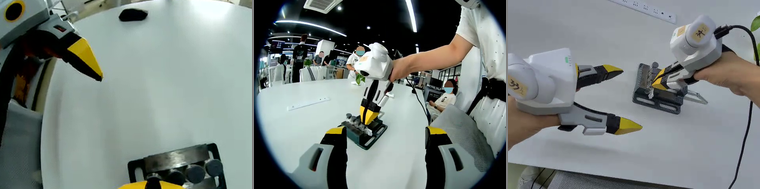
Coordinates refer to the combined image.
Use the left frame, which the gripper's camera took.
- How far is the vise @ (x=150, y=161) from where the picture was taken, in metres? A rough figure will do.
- It's roughly 0.14 metres from the lens.
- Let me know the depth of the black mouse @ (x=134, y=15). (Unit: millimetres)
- About 396 millimetres from the camera.
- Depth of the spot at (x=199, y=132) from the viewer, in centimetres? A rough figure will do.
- That's 18 centimetres.
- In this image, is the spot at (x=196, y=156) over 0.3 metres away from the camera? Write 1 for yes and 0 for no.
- 0
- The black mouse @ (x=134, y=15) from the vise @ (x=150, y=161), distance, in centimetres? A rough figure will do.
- approx 43 centimetres
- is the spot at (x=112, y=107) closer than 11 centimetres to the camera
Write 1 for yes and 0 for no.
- 0
